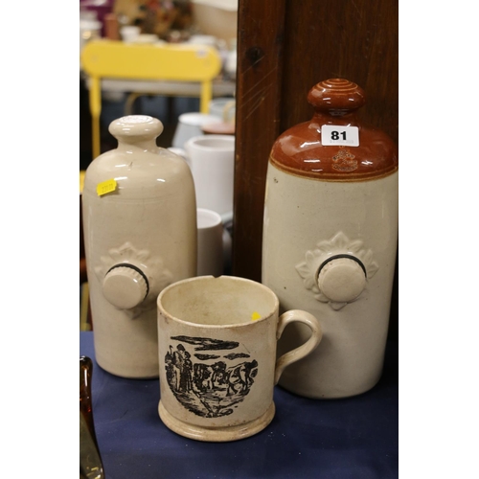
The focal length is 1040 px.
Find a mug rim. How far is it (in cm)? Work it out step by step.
Position in the image: (217, 326)
Edge pixels: (156, 301), (279, 303)
Apparent size = √((279 - 156)² + (303 - 301)²) = 123 px
Physical size ≈ 10.3 cm
Distance = focal length × physical size / apparent size = 1040 × 10.3 / 123 = 87.1 cm
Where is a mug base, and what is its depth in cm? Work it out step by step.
Position in the image: (216, 430)
Edge pixels: (163, 422), (265, 426)
Apparent size = √((265 - 163)² + (426 - 422)²) = 102 px
Physical size ≈ 8.8 cm
Distance = focal length × physical size / apparent size = 1040 × 8.8 / 102 = 89.7 cm
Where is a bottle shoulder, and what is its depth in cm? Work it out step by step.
Position in the image: (139, 171)
Edge pixels: (85, 172), (191, 172)
Apparent size = 191 - 85 = 106 px
Physical size ≈ 9.3 cm
Distance = focal length × physical size / apparent size = 1040 × 9.3 / 106 = 91.2 cm
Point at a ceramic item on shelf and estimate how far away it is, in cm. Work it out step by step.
Position in the image: (333, 239)
Edge pixels: (330, 81), (336, 395)
Apparent size = √((336 - 330)² + (395 - 81)²) = 314 px
Physical size ≈ 27.1 cm
Distance = focal length × physical size / apparent size = 1040 × 27.1 / 314 = 89.8 cm
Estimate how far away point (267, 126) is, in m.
0.993
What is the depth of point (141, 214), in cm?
91.9
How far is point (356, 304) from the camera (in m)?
0.927
